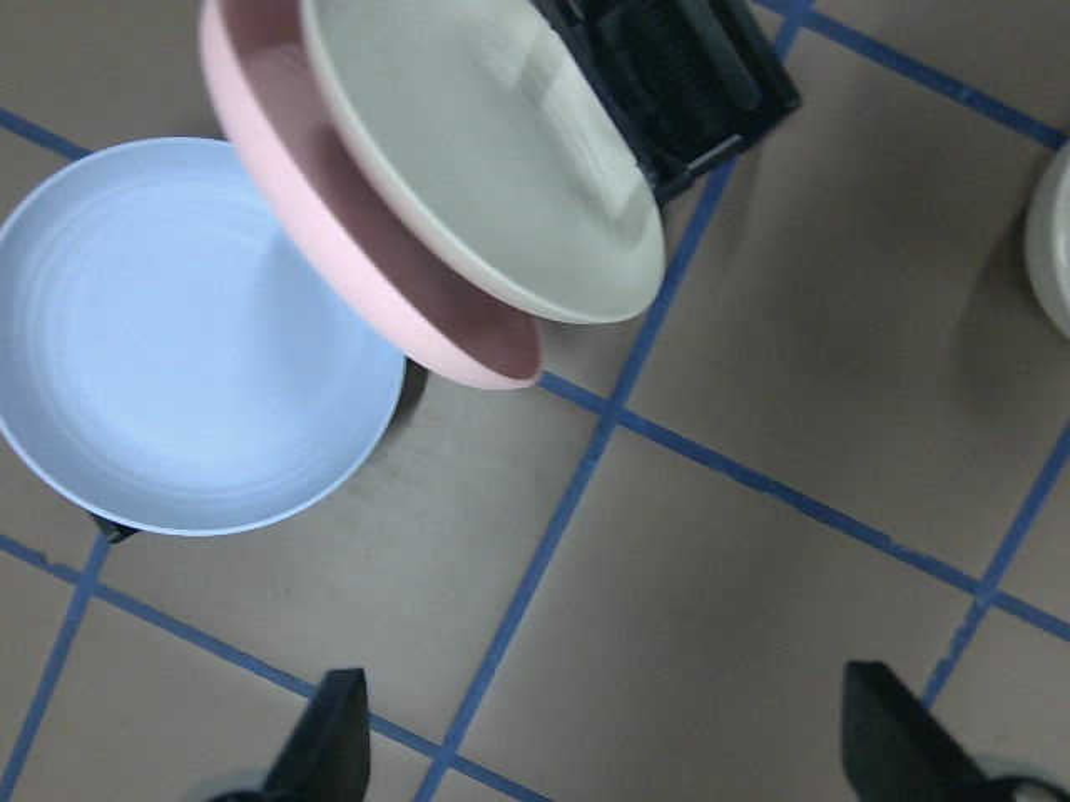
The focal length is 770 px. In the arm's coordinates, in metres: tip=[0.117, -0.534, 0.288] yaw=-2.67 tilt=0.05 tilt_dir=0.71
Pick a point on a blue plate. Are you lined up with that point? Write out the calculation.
Blue plate: at (194, 391)
Where the gripper would land: (583, 442)
Offset right in the image ≈ -0.219 m
Offset up in the image ≈ 0.035 m
Image right, in the arm's axes = (cos(yaw), sin(yaw)) = (cos(-2.67), sin(-2.67)) = (-0.891, -0.454)
Image up, in the arm's axes = (-sin(yaw), cos(yaw)) = (0.454, -0.891)
Move = offset right × image right + offset up × image up = -0.219 × (-0.891, -0.454) + 0.035 × (0.454, -0.891) = (0.211, 0.068) m
Target = tip + move = (0.117, -0.534) + (0.211, 0.068) = (0.328, -0.466) m
Distance to move = √(0.211² + 0.068²) = 0.222 m
Lined up (within 0.02 m)? 0.222 ≥ 0.02, so no
